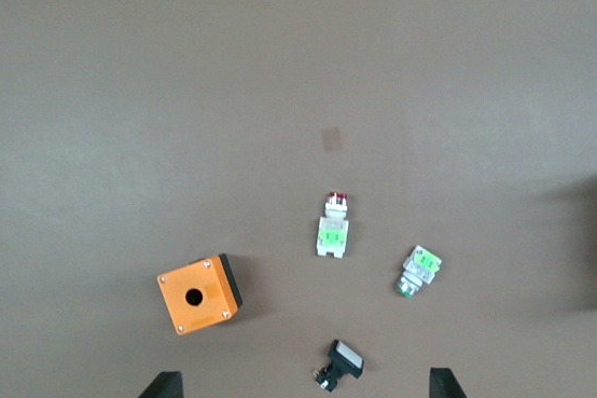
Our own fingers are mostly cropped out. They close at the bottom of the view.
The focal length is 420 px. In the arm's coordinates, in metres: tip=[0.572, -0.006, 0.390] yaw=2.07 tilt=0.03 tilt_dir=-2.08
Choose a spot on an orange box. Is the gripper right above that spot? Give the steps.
Orange box: pixel (200, 294)
Going straight down, the gripper lands at: (333, 252)
Offset right in the image ≈ -0.167 m
Offset up in the image ≈ -0.047 m
Image right, in the arm's axes = (cos(yaw), sin(yaw)) = (cos(2.07), sin(2.07)) = (-0.479, 0.878)
Image up, in the arm's axes = (-sin(yaw), cos(yaw)) = (-0.878, -0.479)
Move = offset right · image right + offset up · image up = -0.167 · (-0.479, 0.878) + (-0.047) · (-0.878, -0.479) = (0.121, -0.124) m
New position = tip + move = (0.572, -0.006) + (0.121, -0.124) = (0.693, -0.130) m
Length of the move = √(0.121² + (-0.124)²) = 0.173 m
Lined up (within 0.02 m)? 0.173 ≥ 0.02, so no
